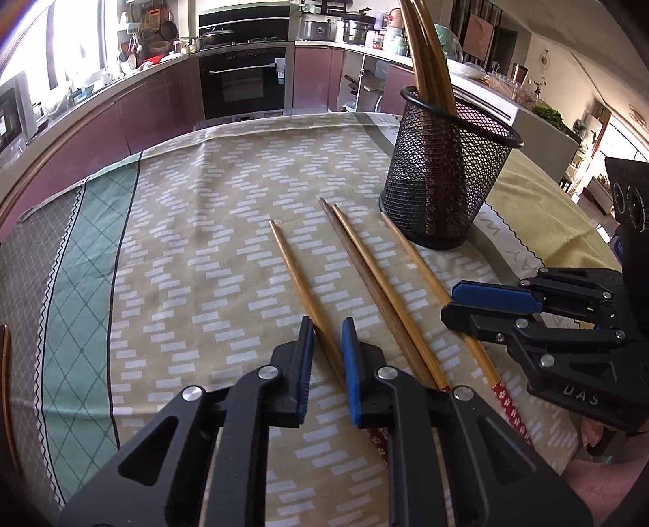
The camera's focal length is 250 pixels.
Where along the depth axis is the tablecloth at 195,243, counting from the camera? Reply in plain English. The camera is separated from the tablecloth at 195,243 by 15.7 cm.
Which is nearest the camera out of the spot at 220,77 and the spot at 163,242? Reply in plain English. Of the two, the spot at 220,77 and the spot at 163,242, the one nearest the camera is the spot at 163,242.
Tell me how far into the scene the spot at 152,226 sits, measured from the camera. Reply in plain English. From where the picture was taken, the spot at 152,226 is about 16.3 cm away.
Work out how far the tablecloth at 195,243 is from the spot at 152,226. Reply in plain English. Between the tablecloth at 195,243 and the spot at 152,226, the distance is 5.0 cm.
